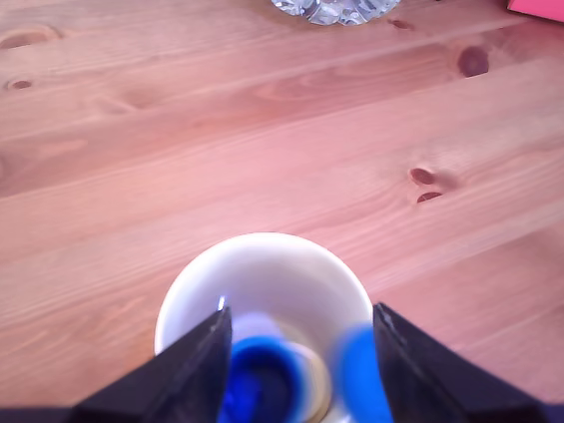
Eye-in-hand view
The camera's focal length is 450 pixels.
Operator: From this vantage point, how far off is the spot at pixel (272, 53) in cm?
Robot: 37.1
Operator: Tell me the distance from the camera to the spot at pixel (460, 217). In cm, please.
Robot: 29.8
Operator: I'd like the distance from the camera to the spot at pixel (517, 68). In cm, please.
Robot: 38.5
